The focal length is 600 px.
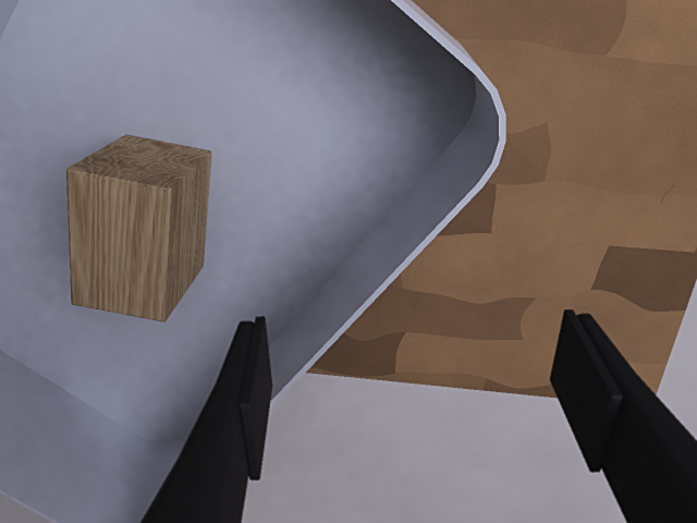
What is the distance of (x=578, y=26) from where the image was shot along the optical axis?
0.273 metres

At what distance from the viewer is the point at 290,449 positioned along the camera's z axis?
1.302 feet

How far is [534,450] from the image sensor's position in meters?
0.380

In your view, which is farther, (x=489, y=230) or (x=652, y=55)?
(x=489, y=230)

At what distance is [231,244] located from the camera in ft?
1.087

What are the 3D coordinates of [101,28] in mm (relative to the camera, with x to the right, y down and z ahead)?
(-118, -111, 288)

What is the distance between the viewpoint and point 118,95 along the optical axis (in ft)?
0.987

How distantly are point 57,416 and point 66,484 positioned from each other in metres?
0.045

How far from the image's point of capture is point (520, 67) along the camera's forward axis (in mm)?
282

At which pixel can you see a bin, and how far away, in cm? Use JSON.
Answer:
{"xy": [288, 216], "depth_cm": 32.1}

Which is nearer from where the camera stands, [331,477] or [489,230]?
[489,230]

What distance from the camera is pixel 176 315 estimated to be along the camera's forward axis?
1.162ft

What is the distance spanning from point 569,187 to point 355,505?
255 mm

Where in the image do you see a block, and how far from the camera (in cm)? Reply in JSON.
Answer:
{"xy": [137, 226], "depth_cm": 26.1}

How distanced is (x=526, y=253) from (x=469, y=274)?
32mm

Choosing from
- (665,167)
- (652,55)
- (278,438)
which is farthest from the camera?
(278,438)

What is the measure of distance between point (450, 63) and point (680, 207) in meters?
0.138

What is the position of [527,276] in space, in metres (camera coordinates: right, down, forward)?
(0.097, 0.008, 0.328)

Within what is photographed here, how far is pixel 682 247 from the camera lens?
1.028 ft
